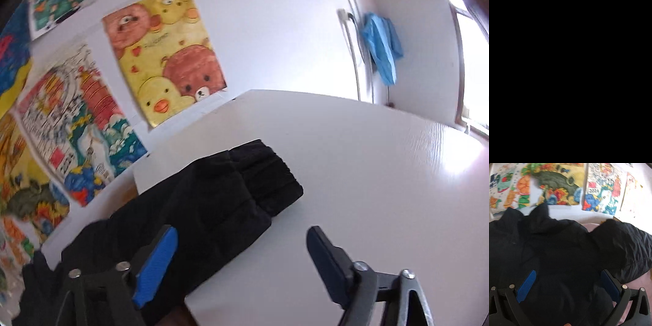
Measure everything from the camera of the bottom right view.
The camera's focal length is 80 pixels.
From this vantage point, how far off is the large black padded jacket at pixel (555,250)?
18.5 cm.

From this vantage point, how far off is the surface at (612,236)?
16.8 cm.

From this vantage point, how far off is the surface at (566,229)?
21.8 cm.

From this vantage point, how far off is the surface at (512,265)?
14.3 cm.

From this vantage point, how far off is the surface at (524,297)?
5.9 cm.

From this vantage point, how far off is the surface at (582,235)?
22.4 cm.

